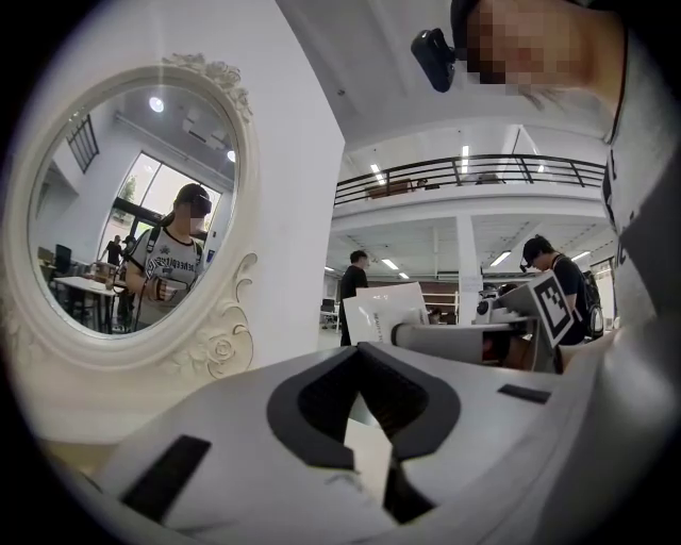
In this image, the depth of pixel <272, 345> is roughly 17 inches.
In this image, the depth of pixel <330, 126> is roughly 30 inches.
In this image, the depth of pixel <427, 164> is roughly 116 inches.
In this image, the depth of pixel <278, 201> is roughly 18 inches.
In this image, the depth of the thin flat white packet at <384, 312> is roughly 6 inches.
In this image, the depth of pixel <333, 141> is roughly 31 inches.
